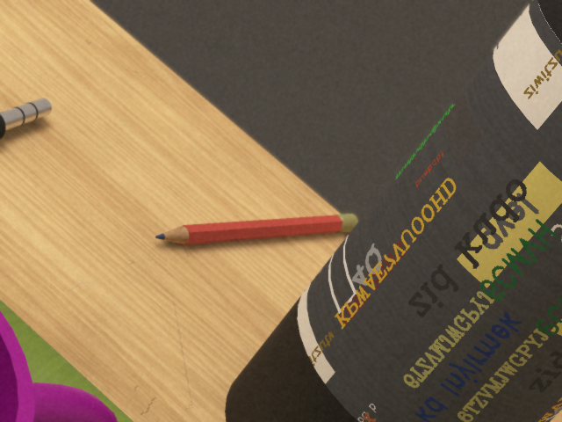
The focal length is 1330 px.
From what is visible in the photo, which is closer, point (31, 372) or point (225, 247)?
point (31, 372)

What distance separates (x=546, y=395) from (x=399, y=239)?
55 millimetres

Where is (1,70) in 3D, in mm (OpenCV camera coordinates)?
(-97, -49, 463)

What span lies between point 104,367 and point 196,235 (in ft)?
0.26

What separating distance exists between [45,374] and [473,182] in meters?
0.11

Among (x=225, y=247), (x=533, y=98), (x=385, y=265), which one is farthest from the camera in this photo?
(x=225, y=247)

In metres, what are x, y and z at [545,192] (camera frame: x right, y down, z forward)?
(0.062, -0.004, 0.313)

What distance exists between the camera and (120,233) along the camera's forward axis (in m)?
0.43

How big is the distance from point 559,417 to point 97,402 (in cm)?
28.7

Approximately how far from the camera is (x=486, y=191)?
1.056 ft

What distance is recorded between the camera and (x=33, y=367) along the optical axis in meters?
0.32

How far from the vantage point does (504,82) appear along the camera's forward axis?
1.059ft

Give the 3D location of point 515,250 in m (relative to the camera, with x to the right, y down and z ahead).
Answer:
(0.056, 0.009, 0.320)

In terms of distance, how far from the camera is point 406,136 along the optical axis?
297.4 centimetres

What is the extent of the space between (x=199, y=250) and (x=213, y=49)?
2336mm

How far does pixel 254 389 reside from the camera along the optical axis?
0.38 metres

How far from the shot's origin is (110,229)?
42.7 cm

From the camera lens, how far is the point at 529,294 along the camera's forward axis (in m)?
0.32

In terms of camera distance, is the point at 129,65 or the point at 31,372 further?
the point at 129,65

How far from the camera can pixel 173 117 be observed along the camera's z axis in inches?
19.94

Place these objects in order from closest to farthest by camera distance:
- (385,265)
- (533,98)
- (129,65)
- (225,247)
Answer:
(533,98) < (385,265) < (225,247) < (129,65)

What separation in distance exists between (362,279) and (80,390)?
116 mm
